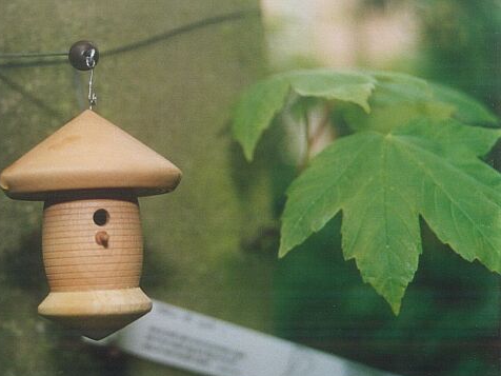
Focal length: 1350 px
Prompt: Which is closer: the conical wooden roof near (x=87, y=162), the white paper label near (x=266, y=364)?
Response: the conical wooden roof

Prompt: Would the wooden birdhouse near (x=92, y=219) make it through a 3 cm-wide passage? Reply YES or NO.
Response: NO

Prompt: What is the true length of the birdhouse base near (x=96, y=310), not its size in pixels? In centimeters, please.
Response: 3.7 cm

Prompt: How long do you think the conical wooden roof near (x=87, y=162) is? In centimeters, please.
Response: 5.6 cm

